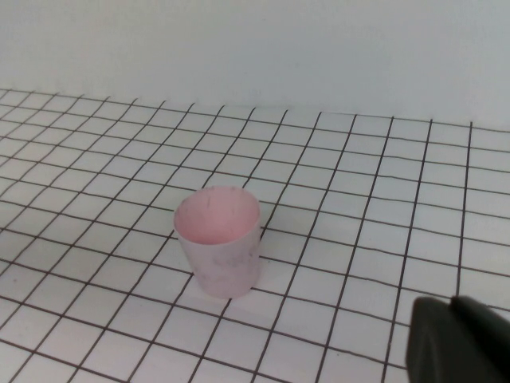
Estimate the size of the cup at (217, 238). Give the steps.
Real size ≈ 10.4 cm
Edges: (217, 186), (217, 296)
Size in pixels = 296 - 186 = 110 px
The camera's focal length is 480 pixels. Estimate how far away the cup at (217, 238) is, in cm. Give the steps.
Depth = focal length × real size / size in pixels = 480 × 10.4 / 110 = 45.4 cm
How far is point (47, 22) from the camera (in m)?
0.69
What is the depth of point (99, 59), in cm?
71.5
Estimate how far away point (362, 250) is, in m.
0.49
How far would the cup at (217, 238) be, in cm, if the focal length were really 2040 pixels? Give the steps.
Depth = focal length × real size / size in pixels = 2040 × 10.4 / 110 = 192.9 cm
